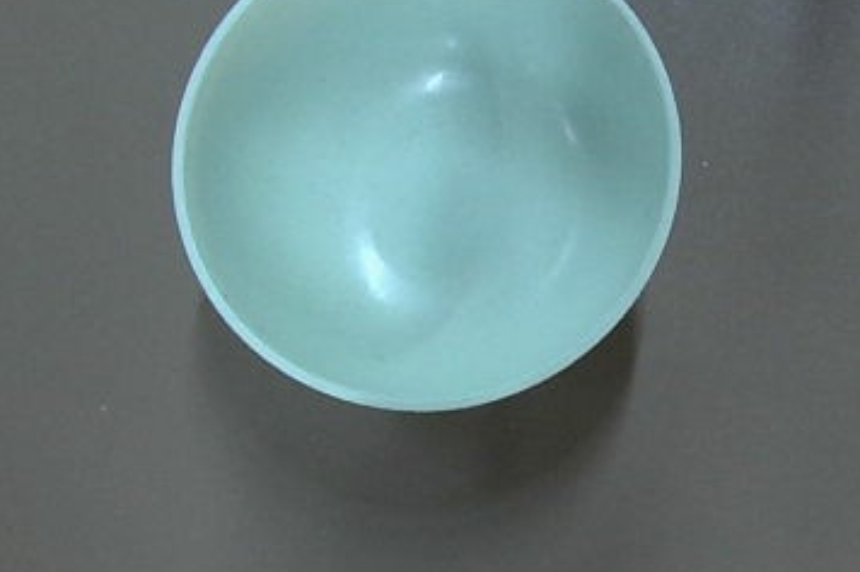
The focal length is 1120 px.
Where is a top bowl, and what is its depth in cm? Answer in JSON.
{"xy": [428, 121], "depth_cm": 35.1}
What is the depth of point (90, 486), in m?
0.344
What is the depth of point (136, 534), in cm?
34.2
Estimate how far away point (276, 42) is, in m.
0.316
